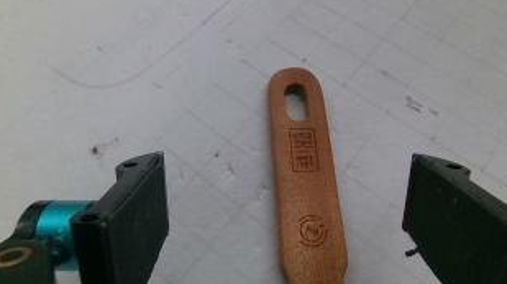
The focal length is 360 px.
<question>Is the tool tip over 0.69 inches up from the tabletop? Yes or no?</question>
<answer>yes</answer>
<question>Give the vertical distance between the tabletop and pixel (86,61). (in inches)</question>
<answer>It's 0.0 inches up.</answer>
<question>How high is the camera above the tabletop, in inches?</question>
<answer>The camera is at 5.5 inches.</answer>
